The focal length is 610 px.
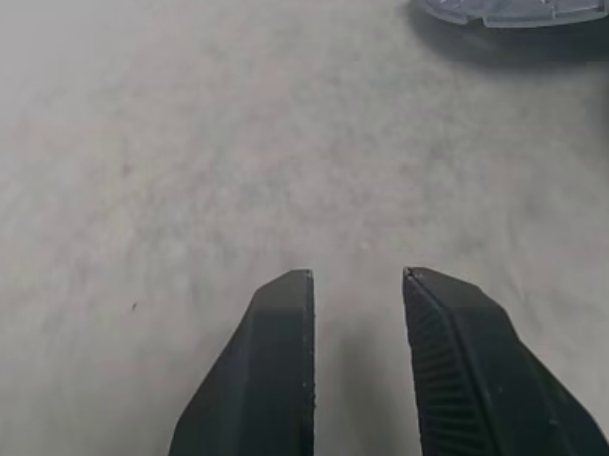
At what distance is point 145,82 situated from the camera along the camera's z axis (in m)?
0.171

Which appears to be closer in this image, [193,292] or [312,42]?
[193,292]

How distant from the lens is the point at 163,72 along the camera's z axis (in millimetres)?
173

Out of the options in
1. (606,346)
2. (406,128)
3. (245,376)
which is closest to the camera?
(245,376)

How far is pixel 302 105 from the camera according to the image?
15.7 cm

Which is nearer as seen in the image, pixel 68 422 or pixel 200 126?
pixel 68 422

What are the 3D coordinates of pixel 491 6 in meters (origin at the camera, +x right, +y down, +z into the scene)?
(0.049, -0.058, 0.160)

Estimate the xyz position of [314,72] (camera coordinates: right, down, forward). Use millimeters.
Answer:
(3, -42, 164)

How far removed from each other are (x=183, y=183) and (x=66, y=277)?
34 millimetres

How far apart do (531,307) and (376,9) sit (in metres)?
0.107

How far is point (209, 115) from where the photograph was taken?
0.158 meters

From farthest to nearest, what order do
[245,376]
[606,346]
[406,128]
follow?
[406,128] → [606,346] → [245,376]

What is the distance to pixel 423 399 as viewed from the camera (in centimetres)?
8.4

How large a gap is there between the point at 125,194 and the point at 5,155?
0.041 metres

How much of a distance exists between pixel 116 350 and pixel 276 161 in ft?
0.187

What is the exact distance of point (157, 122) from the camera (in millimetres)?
159

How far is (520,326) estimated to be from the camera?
10.9 centimetres

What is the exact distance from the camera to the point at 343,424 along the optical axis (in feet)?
0.313

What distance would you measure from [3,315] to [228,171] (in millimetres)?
58

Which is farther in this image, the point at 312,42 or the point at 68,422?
the point at 312,42

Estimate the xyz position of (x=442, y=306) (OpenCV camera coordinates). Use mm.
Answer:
(17, 10, 77)

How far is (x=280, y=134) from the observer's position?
0.494 feet

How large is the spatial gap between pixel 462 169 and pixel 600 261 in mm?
35
